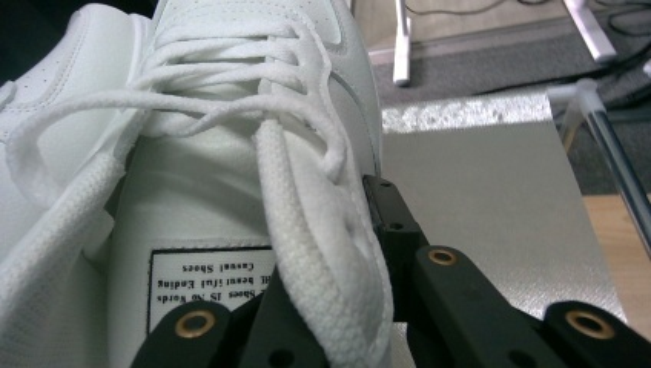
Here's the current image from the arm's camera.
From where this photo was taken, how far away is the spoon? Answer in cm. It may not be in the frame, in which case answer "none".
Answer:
none
